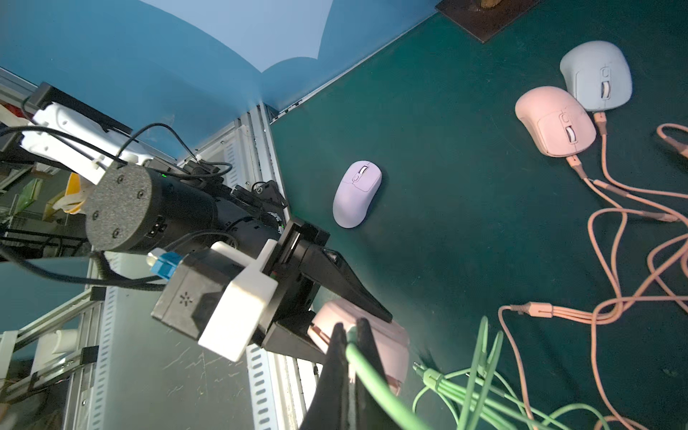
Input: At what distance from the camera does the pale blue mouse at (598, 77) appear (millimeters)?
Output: 320 millimeters.
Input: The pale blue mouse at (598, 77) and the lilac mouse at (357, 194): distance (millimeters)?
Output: 355 millimeters.
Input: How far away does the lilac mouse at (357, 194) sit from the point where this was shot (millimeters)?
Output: 387 millimeters.
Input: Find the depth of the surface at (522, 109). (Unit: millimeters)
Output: 355 millimeters.
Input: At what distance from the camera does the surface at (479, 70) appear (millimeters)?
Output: 418 millimeters.
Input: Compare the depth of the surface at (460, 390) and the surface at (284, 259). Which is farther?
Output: The surface at (460, 390).
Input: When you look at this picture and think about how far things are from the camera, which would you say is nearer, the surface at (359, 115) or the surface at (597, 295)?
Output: The surface at (597, 295).
